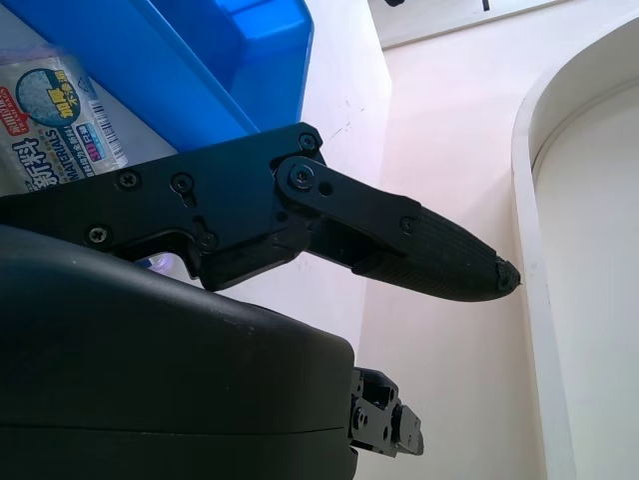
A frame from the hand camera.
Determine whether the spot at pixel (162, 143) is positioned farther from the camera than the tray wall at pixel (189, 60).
yes
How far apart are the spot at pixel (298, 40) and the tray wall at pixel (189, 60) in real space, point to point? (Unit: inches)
approx. 6.3 in
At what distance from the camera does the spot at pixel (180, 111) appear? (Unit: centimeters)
approx. 23.6 cm
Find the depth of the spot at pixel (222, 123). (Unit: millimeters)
approx. 243 mm
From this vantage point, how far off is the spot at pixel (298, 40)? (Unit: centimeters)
approx. 33.0 cm
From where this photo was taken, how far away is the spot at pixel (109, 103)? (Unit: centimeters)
approx. 23.4 cm
